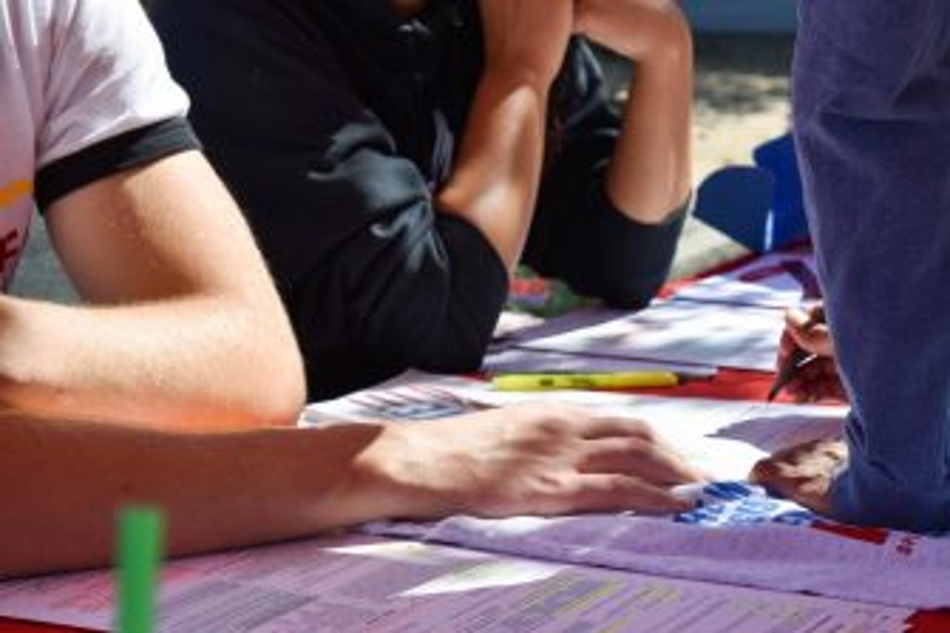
How far should the jaws open to grab the yellow highlighter at pixel (579, 381), in metres?
Answer:
0.01 metres
Tell me the actual length of the yellow highlighter at pixel (579, 381). I need it in metres.
Answer:
0.11 metres
